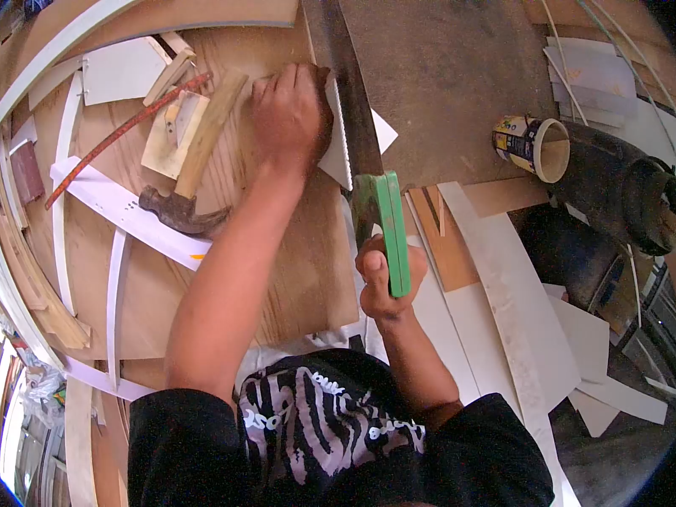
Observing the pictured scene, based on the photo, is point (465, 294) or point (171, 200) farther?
point (465, 294)

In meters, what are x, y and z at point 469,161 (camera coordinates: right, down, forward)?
(0.694, -0.471, 1.171)

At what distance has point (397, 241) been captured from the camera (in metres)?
0.24

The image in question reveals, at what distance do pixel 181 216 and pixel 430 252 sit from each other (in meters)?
1.03

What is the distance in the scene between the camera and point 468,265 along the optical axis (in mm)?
1060

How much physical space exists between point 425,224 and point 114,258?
1171 millimetres

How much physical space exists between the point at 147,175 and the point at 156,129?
0.225ft

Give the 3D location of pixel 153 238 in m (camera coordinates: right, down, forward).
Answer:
(-0.228, -0.016, 0.262)

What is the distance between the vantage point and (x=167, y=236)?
28.2 centimetres

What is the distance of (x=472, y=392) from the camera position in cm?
80.5

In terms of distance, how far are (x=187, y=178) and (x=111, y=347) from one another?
1.311 ft

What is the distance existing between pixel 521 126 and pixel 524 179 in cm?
33.0

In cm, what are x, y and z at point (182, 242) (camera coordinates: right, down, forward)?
(-20.0, -1.2, 29.1)

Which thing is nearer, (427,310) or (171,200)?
(171,200)

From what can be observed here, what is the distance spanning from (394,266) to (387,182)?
7.9cm

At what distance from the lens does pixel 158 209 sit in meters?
0.28

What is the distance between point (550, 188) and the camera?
106.6cm

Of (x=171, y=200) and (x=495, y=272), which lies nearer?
(x=171, y=200)

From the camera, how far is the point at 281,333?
1.538ft

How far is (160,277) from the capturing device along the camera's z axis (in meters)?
0.37

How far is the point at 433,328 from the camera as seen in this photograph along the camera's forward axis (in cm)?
101.5
